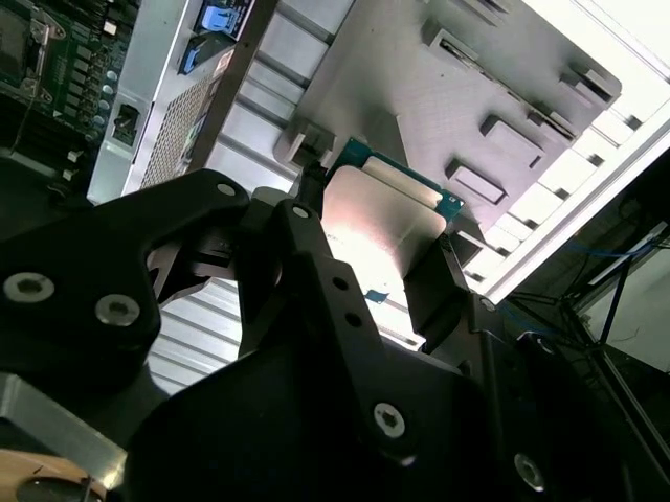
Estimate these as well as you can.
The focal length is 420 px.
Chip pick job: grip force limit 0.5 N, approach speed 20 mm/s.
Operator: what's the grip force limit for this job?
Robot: The grip force limit is 0.5 N.
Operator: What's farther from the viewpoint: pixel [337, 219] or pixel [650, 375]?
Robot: pixel [650, 375]
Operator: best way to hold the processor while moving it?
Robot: by its edges, gently
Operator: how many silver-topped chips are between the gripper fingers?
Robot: just one
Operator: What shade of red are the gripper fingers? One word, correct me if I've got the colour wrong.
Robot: Black
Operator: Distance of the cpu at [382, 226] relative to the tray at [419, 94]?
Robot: 22.1 centimetres
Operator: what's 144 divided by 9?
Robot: it's 16
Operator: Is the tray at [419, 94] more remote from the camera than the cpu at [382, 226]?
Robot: yes
